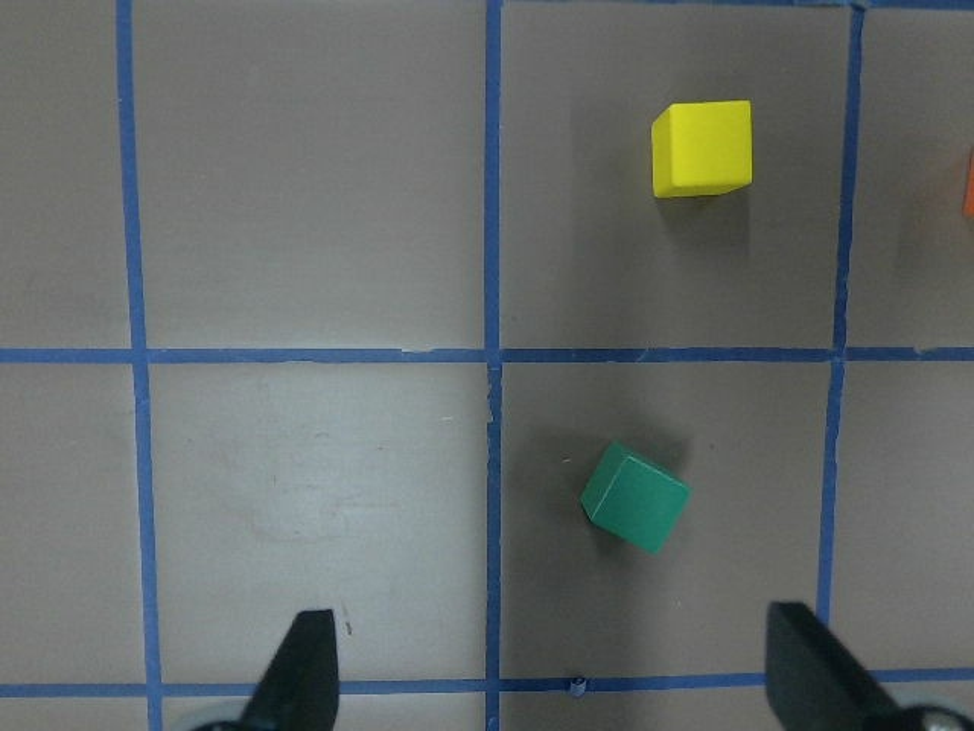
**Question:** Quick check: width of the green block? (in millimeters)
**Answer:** About 59 mm.

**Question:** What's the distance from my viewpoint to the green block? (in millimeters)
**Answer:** It's about 448 mm away.

